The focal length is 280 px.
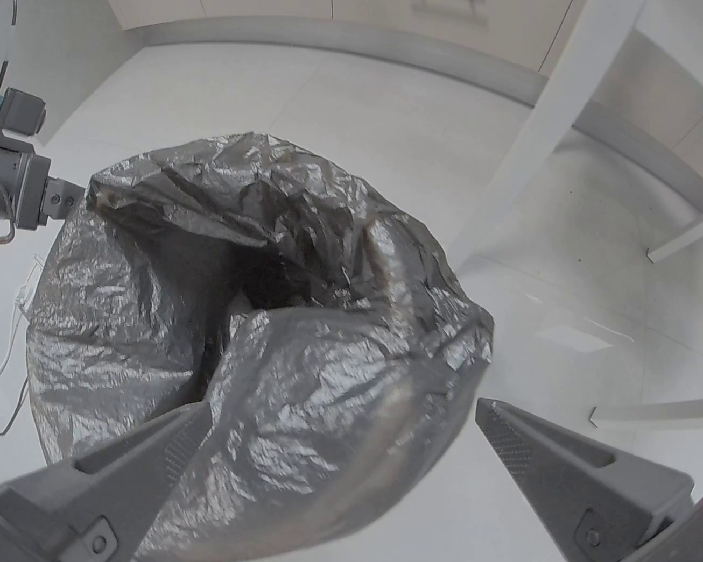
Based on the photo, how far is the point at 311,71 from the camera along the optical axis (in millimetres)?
555

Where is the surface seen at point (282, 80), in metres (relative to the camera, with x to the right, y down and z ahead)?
(-0.156, -0.461, 0.543)

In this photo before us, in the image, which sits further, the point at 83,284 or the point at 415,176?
the point at 415,176

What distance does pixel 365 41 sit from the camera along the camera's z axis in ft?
1.774

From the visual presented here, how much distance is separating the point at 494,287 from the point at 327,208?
338 mm

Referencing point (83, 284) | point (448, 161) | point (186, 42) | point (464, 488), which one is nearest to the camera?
point (83, 284)

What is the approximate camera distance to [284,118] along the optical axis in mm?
496

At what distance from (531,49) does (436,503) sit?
2.532 ft

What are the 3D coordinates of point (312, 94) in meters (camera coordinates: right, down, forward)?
(-0.081, -0.400, 0.523)

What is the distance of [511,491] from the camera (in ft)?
0.967

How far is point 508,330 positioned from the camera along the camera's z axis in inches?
14.48

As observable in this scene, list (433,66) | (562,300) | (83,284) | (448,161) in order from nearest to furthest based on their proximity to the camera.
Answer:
(83,284) < (562,300) < (448,161) < (433,66)

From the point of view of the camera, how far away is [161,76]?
577 millimetres

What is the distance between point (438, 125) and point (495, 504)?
0.638 metres

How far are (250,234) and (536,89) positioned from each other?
71.1cm

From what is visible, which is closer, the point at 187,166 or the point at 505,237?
the point at 187,166

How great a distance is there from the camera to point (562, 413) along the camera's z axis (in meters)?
0.326

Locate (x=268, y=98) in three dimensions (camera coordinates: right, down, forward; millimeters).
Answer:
(-178, -397, 521)

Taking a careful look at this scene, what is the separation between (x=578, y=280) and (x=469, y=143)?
0.318m

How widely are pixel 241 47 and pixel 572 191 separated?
911 millimetres

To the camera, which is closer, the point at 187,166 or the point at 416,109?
the point at 187,166

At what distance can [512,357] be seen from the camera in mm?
355

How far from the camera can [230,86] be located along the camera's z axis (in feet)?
1.773
